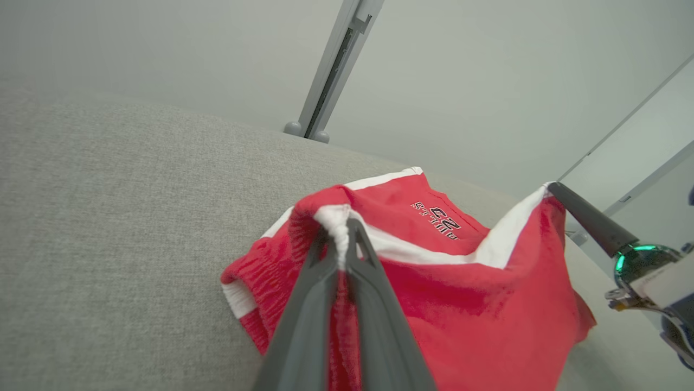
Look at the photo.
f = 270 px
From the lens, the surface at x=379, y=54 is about 57.8 cm away.
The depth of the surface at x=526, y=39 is 63.1 cm.
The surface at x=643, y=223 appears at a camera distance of 93.5 cm.
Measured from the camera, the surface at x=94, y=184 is 15.4 cm away.
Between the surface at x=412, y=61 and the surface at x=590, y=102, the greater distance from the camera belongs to the surface at x=590, y=102.
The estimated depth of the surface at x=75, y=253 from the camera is 12.3 cm.
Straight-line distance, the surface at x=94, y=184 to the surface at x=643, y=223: 147.2 cm.
